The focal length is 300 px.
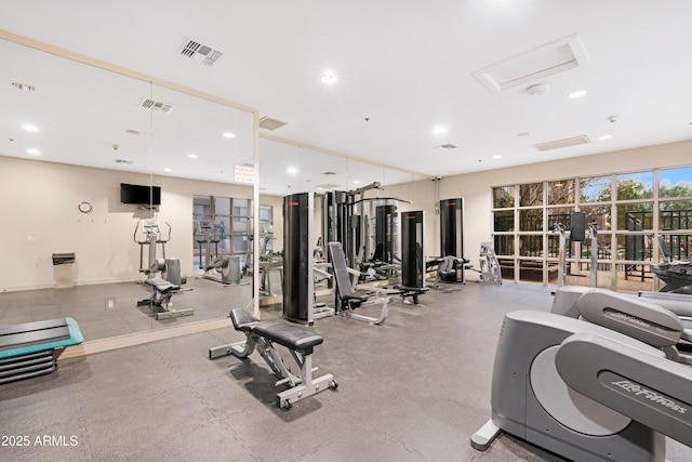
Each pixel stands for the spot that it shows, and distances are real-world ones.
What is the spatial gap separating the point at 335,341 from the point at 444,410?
1.66 m

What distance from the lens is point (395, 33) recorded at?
276cm

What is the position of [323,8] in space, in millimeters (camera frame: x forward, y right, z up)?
(2445, -180, 1806)

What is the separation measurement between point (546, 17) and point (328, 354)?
3705 mm

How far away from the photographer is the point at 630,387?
1220mm

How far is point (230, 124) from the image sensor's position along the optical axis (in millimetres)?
4551

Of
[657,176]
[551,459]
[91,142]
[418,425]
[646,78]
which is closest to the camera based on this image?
[551,459]

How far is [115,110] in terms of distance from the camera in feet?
13.2

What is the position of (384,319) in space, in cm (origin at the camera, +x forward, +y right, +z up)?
(442, 56, -130)

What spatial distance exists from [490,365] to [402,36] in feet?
10.6

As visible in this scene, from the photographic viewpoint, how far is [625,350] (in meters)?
1.26

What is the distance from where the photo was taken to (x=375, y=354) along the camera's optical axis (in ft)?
10.5

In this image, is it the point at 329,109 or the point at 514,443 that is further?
the point at 329,109

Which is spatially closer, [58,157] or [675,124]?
[58,157]

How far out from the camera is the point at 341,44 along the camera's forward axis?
2.93m

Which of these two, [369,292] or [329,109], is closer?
[329,109]

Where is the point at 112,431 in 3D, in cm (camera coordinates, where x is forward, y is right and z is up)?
(195, -151, -129)

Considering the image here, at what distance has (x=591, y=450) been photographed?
1546 millimetres

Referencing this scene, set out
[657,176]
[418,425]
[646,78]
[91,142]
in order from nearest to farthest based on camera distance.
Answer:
1. [418,425]
2. [646,78]
3. [91,142]
4. [657,176]

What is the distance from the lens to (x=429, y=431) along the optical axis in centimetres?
195

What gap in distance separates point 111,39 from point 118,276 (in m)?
2.95

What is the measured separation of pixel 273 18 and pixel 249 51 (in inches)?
22.9

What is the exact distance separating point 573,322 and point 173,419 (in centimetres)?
262
